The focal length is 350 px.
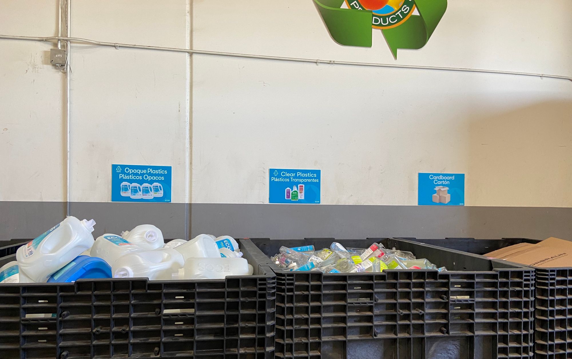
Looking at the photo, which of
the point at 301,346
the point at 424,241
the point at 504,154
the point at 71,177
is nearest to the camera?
the point at 301,346

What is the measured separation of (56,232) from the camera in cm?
117

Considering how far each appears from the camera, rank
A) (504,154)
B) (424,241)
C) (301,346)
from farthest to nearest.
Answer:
(504,154), (424,241), (301,346)

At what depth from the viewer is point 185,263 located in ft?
3.76

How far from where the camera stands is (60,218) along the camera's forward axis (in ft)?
8.07

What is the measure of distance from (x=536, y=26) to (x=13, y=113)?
4167 millimetres

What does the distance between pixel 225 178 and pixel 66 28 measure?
59.8 inches

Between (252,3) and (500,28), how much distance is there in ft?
6.89

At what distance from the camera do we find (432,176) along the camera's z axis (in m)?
2.89

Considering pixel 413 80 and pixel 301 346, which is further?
pixel 413 80

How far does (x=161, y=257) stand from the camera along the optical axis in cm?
118

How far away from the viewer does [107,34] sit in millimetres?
2520

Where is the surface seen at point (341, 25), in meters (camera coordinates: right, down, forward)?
(0.43, -1.21, 2.76)

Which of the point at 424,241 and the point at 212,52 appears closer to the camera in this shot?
the point at 424,241

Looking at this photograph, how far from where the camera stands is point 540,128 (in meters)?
3.06

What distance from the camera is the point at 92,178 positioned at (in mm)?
2498

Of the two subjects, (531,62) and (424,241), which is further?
(531,62)

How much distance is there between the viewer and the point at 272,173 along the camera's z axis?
8.82ft

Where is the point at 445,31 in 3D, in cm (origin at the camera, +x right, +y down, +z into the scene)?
(131, -122, 290)

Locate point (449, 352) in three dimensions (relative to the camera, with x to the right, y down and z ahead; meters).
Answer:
(0.56, 0.59, 1.20)

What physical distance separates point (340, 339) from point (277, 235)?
1572 mm

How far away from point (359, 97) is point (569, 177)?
79.7 inches

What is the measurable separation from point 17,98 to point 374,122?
8.51 ft
